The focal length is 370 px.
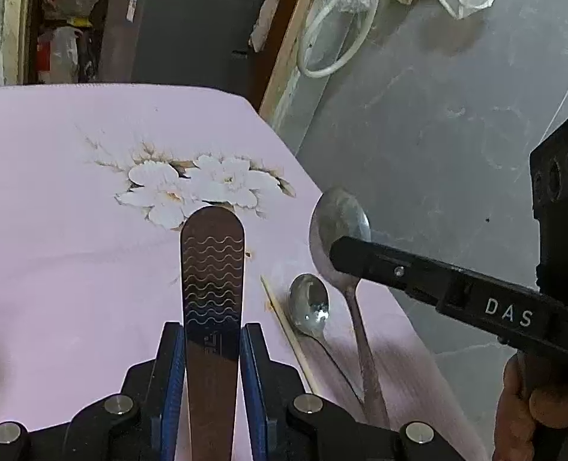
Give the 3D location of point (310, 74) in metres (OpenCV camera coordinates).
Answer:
(0.080, -0.394, 0.888)

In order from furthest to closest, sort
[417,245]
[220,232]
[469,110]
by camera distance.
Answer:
1. [417,245]
2. [469,110]
3. [220,232]

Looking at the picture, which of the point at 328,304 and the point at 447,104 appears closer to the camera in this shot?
the point at 328,304

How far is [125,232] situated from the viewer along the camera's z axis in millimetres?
277

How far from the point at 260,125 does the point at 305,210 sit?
171 mm

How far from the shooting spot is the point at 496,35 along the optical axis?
577 millimetres

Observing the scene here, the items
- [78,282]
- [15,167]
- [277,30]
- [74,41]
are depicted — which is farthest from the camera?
[74,41]

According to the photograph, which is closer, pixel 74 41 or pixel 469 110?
pixel 469 110

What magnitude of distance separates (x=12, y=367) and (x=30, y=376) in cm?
1.3

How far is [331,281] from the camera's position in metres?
0.20

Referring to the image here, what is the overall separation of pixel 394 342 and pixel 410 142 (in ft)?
2.03

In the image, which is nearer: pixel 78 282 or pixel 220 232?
pixel 220 232

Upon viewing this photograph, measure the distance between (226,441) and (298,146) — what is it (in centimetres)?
107.3

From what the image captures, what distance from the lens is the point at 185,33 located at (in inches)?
41.98

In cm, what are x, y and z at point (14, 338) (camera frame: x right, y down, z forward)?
(-16.3, 6.8, 17.6)

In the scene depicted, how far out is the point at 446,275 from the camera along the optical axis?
0.460 feet

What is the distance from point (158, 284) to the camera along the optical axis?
25.2 cm

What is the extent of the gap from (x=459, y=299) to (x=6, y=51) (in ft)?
2.84

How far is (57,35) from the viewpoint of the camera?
49.69 inches

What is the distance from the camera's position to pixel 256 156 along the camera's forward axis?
43.4 centimetres

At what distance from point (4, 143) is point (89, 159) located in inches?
3.86

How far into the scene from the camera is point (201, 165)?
386mm

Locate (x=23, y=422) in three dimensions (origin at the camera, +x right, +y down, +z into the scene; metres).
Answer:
(-0.137, 0.107, 0.145)
